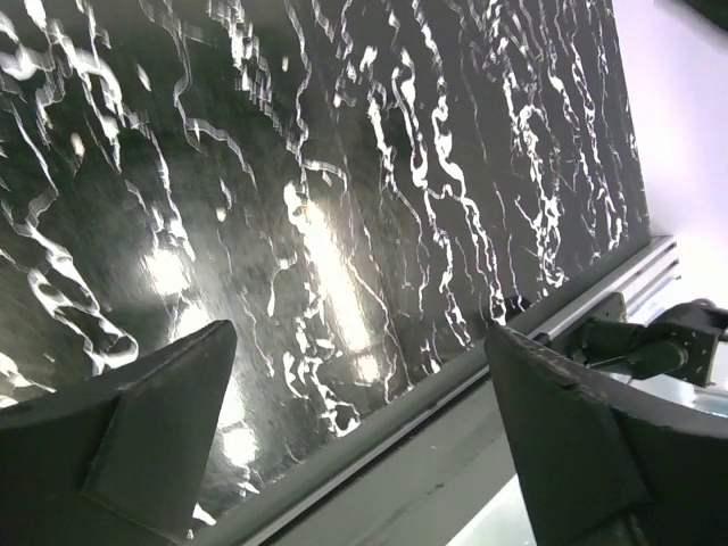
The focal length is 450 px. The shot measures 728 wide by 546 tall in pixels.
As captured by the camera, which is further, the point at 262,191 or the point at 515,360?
the point at 262,191

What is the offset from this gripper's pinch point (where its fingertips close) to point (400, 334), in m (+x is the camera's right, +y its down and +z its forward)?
(0.034, 0.032, 0.249)

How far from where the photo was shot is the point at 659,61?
64.0 cm

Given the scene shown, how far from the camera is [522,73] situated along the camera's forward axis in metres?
0.497

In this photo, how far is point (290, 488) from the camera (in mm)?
338

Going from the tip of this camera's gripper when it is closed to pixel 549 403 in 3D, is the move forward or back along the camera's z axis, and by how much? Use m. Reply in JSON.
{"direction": "back", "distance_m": 0.048}

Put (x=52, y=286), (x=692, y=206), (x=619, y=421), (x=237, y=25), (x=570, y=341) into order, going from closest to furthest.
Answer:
(x=619, y=421) → (x=52, y=286) → (x=237, y=25) → (x=570, y=341) → (x=692, y=206)

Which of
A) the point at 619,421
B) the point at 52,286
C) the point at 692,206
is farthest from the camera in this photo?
the point at 692,206

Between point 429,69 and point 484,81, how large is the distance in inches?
3.06

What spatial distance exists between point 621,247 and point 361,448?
48.6cm

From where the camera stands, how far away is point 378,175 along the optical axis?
38.3 cm

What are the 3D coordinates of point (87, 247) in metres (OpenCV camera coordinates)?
(-0.166, -0.018, 0.262)

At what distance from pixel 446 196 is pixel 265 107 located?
0.626 ft

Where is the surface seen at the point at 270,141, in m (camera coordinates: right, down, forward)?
(-0.071, -0.100, 0.327)

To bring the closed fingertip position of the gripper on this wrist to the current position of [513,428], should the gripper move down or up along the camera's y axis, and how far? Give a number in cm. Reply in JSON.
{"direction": "down", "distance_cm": 2.4}

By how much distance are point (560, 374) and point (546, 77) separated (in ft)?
1.729

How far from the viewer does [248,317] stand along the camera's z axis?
1.045 feet

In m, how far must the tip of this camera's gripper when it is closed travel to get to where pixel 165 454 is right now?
0.069

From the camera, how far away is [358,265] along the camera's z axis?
0.372m

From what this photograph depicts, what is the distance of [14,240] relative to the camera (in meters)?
0.242

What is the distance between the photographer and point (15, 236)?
0.796ft

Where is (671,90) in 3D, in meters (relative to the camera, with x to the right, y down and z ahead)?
(0.449, -0.274, 0.643)

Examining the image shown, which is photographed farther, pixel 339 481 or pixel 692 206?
pixel 692 206

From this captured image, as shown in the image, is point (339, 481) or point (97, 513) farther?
point (339, 481)

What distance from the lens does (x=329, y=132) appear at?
0.356 meters

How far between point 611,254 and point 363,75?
44.0 centimetres

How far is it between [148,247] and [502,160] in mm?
363
